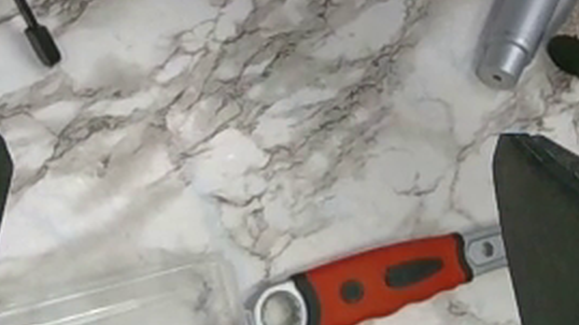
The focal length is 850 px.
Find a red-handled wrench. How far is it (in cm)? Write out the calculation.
Location: (364, 287)
Opposite edges: (367, 250), (388, 315)
Size in pixels = √((388 − 367)² + (315 − 250)²) = 68 px
Real size ≈ 3.6 cm
Depth = focal length × real size ÷ size in pixels = 850 × 3.6 ÷ 68 = 45.0 cm
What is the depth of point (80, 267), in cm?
40.7
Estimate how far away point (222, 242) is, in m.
0.440
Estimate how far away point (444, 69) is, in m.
0.531
